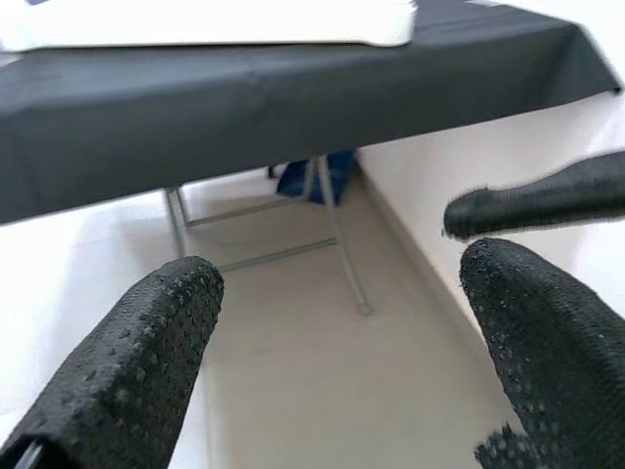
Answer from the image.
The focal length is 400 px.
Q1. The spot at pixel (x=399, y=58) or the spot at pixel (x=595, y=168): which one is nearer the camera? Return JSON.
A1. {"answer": "spot at pixel (x=595, y=168)"}

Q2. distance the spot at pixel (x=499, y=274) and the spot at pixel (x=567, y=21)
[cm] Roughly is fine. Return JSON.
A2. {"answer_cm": 63}

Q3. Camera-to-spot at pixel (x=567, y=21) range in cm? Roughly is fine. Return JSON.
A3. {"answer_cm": 55}

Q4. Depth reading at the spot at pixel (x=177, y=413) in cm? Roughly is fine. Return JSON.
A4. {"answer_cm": 8}

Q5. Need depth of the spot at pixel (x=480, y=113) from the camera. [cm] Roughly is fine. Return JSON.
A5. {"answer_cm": 53}

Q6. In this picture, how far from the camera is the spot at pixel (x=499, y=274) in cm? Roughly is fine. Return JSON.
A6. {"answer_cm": 9}

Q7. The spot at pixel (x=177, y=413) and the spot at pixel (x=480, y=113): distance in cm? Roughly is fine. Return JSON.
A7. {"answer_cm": 56}

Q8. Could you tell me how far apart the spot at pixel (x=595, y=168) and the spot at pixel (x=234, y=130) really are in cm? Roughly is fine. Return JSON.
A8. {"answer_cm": 37}

